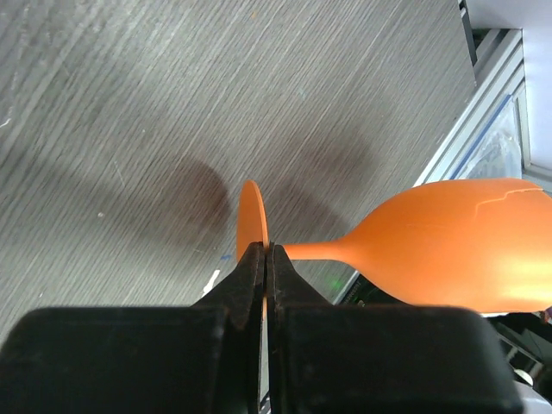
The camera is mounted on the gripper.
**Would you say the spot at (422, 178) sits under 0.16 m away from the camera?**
no

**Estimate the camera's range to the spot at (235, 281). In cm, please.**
10.0 cm

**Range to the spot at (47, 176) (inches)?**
5.6 in

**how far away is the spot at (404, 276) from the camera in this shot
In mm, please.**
172 mm

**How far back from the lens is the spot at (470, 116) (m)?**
0.348 m

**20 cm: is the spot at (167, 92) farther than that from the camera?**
no

